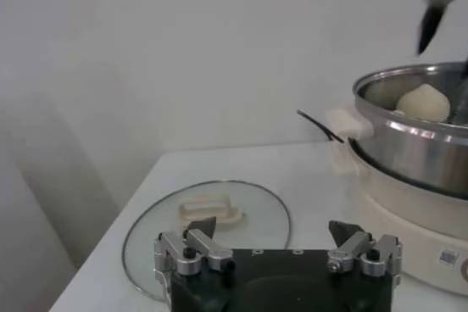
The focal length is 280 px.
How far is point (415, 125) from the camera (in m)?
0.266
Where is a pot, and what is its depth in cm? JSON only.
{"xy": [435, 160], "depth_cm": 26.2}
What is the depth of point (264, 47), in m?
0.623
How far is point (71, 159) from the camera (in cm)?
78.7
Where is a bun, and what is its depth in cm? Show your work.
Location: (423, 102)
Edges: (405, 94), (447, 115)
Apparent size = √((447 − 405)² + (115 − 94)²) = 47 px
Actual size ≈ 6.8 cm
Distance = focal length × actual size ÷ apparent size = 280 × 6.8 ÷ 47 = 40.5 cm
